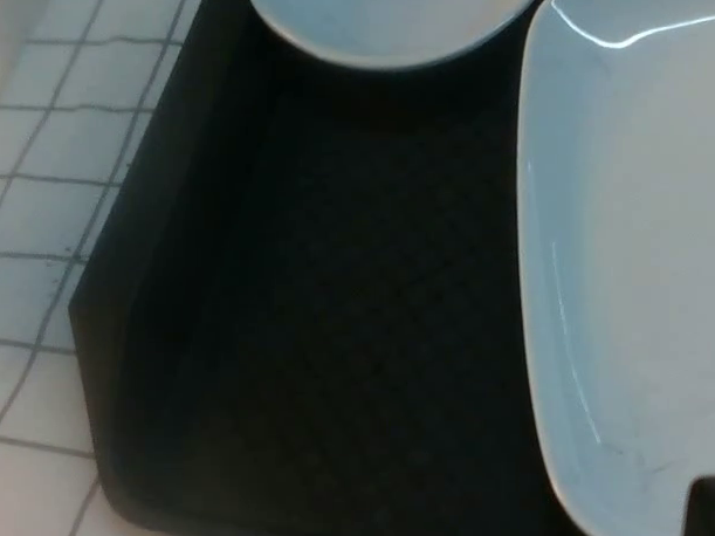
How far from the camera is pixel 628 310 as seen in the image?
36.4 cm

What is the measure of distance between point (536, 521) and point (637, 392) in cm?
5.5

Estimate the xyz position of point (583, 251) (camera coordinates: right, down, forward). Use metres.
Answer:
(0.082, -0.006, 0.381)

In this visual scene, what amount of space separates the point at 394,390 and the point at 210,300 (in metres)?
0.089

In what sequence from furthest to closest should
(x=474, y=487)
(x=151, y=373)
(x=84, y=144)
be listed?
(x=84, y=144) → (x=151, y=373) → (x=474, y=487)

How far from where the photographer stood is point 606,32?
41.8 centimetres

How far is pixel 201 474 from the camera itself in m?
0.383

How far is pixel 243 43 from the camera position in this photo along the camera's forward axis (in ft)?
1.488

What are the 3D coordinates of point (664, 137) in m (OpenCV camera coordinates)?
(0.115, -0.049, 0.395)

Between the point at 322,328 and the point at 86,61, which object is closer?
the point at 322,328

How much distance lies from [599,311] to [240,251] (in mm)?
147

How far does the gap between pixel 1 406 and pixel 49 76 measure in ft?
0.553

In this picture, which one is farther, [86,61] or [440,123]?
[86,61]

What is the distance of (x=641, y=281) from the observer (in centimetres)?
36.8

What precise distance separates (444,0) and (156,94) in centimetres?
13.5

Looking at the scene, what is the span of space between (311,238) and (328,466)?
0.097 meters

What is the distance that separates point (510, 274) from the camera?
1.270 ft

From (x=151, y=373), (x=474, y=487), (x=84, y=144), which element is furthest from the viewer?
(x=84, y=144)

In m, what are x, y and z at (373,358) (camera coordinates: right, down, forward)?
(0.006, 0.033, 0.386)

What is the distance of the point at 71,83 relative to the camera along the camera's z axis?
50.4 cm

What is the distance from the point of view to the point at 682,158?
38.8cm

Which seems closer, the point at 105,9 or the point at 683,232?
the point at 683,232

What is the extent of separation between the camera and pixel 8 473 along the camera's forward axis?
1.339 feet
